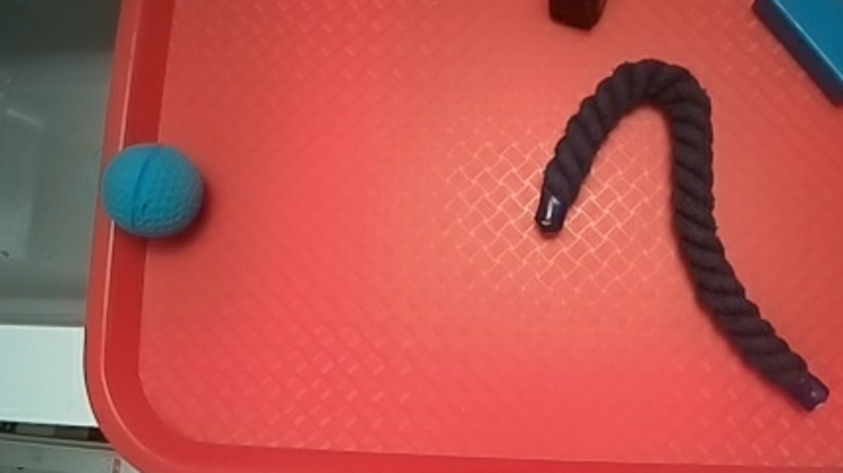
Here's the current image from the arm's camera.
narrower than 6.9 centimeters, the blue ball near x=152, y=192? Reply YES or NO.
YES
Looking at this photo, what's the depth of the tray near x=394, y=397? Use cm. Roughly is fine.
29 centimeters
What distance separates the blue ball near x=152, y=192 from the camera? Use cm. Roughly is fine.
27 centimeters
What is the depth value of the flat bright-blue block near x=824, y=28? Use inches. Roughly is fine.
11 inches
